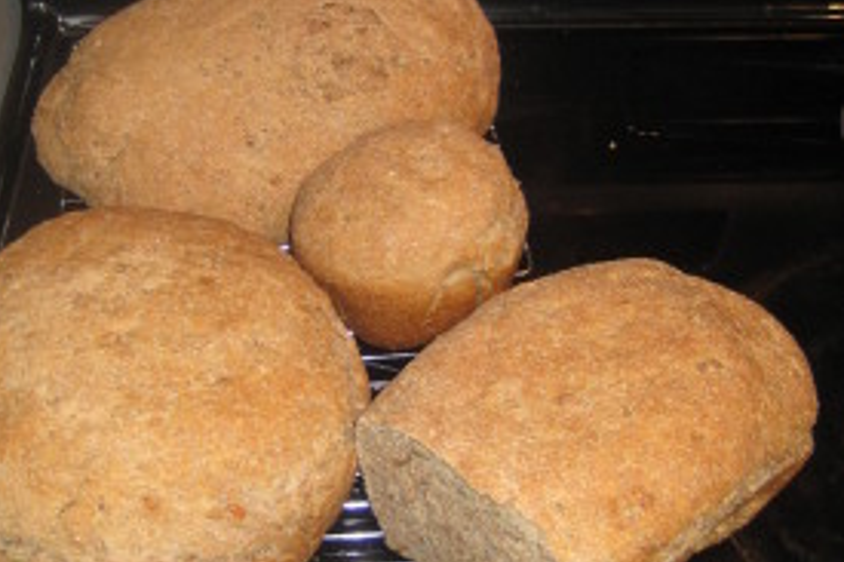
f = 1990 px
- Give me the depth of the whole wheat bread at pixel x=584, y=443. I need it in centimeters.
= 85
